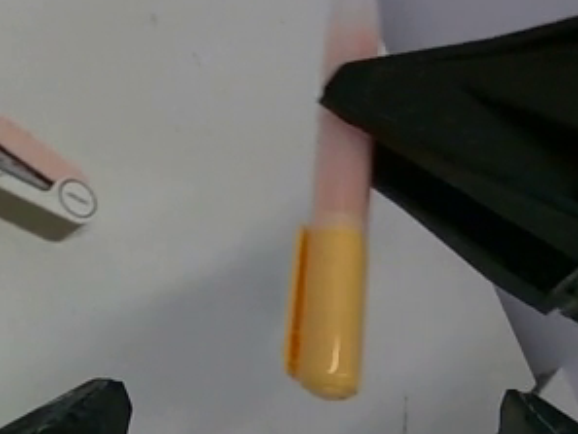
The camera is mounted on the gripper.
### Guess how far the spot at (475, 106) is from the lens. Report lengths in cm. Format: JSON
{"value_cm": 19.6}

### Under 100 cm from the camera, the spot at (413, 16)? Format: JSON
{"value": true}

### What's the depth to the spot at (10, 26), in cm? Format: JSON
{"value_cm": 44.0}

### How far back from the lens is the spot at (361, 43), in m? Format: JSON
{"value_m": 0.211}

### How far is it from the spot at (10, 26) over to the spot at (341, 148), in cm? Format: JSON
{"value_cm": 29.8}

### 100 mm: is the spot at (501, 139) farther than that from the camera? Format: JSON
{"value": true}

